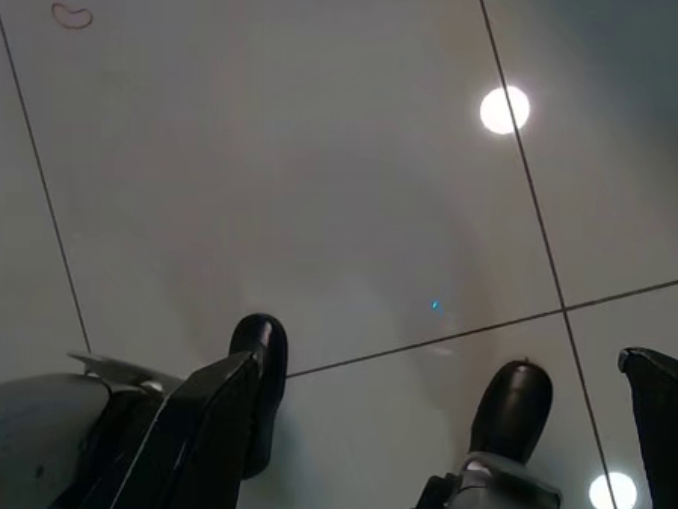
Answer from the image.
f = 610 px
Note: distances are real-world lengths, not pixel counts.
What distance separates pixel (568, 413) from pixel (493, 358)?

A string stretched from pixel (568, 413) to pixel (493, 358) would measure 96 mm.

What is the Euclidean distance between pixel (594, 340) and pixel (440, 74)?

As the crow flies, pixel (594, 340) to pixel (440, 74) is 334 mm.

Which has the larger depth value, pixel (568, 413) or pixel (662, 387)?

From the camera's viewpoint, the farther of pixel (568, 413) and pixel (662, 387) is pixel (568, 413).

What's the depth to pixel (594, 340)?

Judging by eye, pixel (594, 340) is 604 mm from the camera.

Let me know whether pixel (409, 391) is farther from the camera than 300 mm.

yep

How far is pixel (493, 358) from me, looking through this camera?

Looking through the camera, pixel (493, 358) is about 639 mm away.

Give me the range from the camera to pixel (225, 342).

The camera is separated from pixel (225, 342) by 723 mm.

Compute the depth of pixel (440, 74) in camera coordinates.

Looking through the camera, pixel (440, 74) is about 680 mm away.

